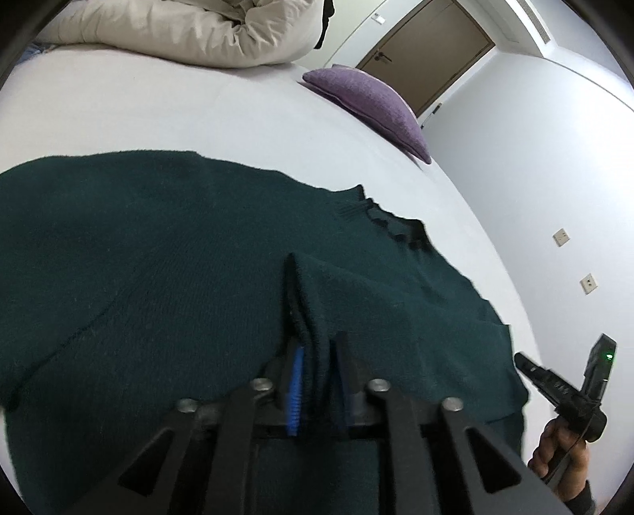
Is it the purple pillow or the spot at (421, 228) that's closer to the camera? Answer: spot at (421, 228)
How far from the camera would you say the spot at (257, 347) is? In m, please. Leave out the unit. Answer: 0.10
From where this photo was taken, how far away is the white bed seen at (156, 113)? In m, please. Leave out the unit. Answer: 0.16
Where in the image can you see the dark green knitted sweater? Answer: (156, 246)
